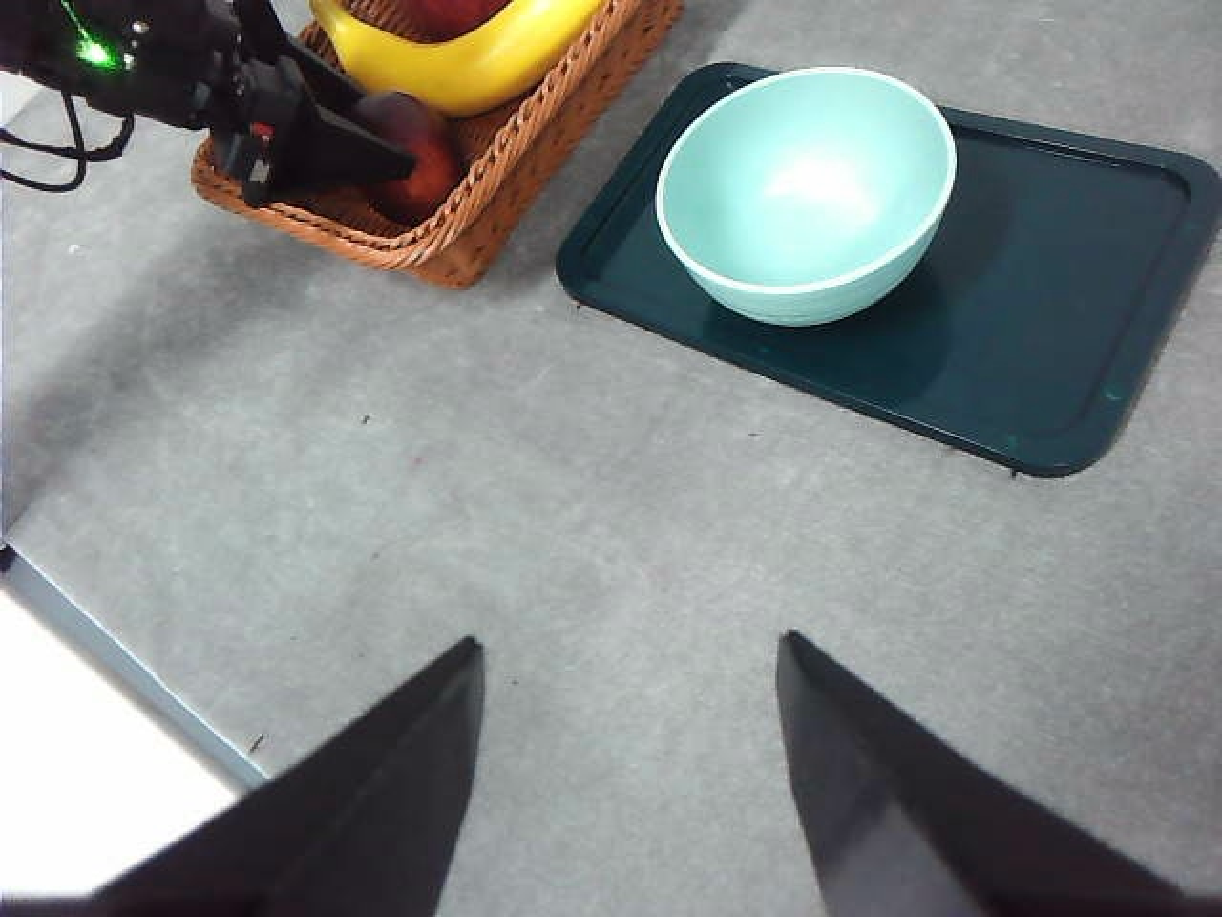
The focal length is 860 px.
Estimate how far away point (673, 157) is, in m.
0.37
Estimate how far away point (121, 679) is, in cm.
40.4
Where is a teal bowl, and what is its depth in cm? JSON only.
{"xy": [804, 191], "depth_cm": 40.4}
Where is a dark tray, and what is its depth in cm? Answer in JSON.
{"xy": [1012, 352], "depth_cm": 35.1}
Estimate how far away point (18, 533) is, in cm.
46.6
